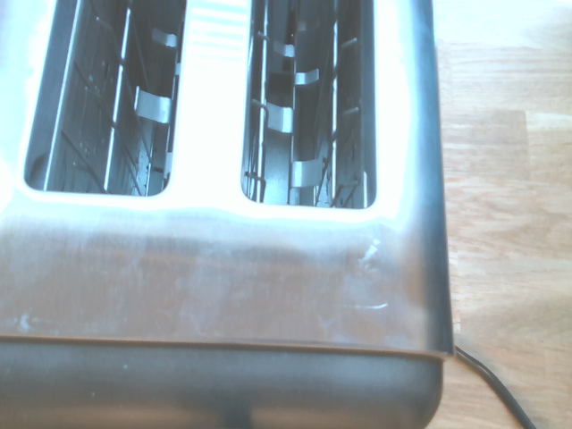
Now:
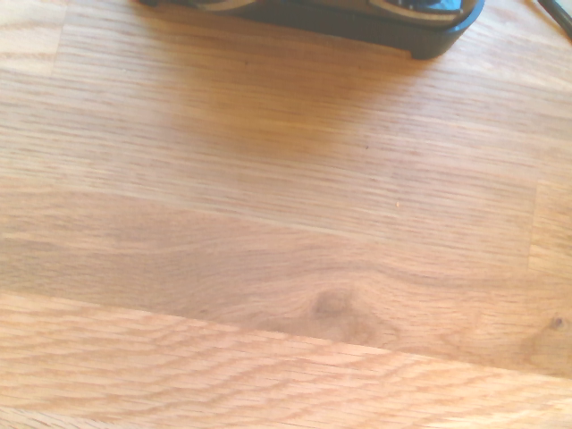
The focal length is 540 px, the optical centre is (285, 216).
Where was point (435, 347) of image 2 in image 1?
out of view
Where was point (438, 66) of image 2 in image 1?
out of view
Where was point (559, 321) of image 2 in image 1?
out of view
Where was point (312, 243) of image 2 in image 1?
out of view
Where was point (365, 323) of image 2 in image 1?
out of view
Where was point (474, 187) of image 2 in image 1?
out of view
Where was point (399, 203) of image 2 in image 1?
out of view
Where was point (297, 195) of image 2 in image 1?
out of view
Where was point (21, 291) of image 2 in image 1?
out of view
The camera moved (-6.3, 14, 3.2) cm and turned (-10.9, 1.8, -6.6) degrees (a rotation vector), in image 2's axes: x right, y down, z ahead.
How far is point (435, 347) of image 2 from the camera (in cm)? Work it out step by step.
Same point in image 1: out of view, so can't triangulate
Estimated depth ~ 26.9 cm
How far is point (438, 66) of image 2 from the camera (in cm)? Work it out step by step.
Same point in image 1: out of view, so can't triangulate
Estimated depth ~ 28.2 cm
